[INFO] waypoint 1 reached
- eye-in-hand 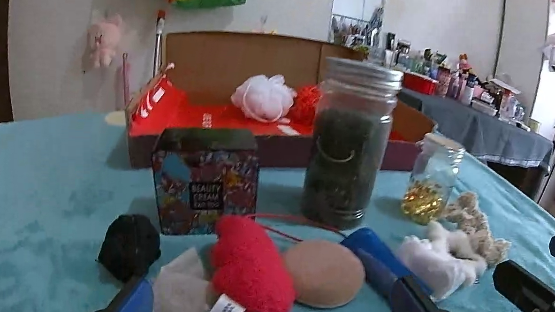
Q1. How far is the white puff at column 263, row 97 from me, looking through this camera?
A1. 16 inches from the camera.

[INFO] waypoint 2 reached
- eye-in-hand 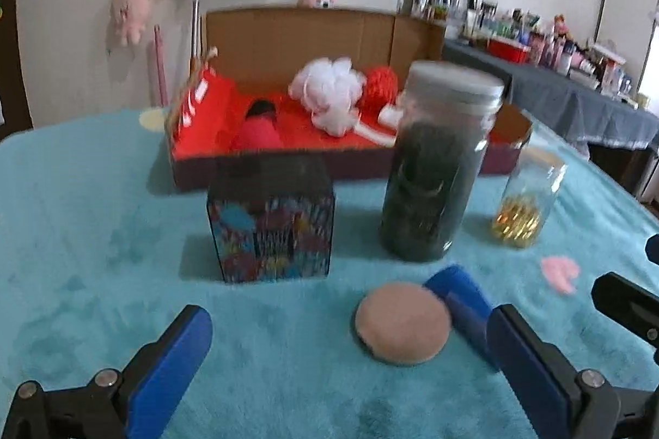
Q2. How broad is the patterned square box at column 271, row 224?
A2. I'd say 3 inches.

